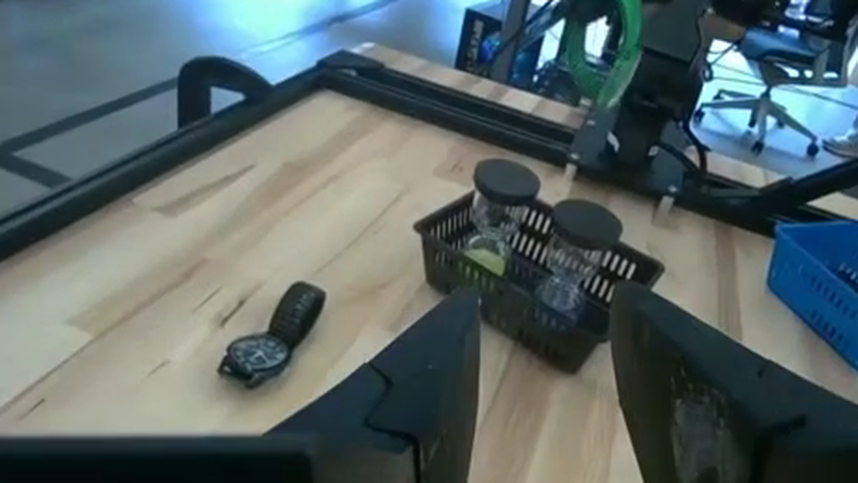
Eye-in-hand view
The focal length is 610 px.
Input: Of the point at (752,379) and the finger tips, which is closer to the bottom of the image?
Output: The point at (752,379)
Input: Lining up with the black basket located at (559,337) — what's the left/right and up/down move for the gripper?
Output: Right: 3.1 cm and down: 16.2 cm
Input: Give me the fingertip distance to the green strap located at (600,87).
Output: 27.2 cm
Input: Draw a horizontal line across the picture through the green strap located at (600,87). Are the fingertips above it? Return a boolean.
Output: False
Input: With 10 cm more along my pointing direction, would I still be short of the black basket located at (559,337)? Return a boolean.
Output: True
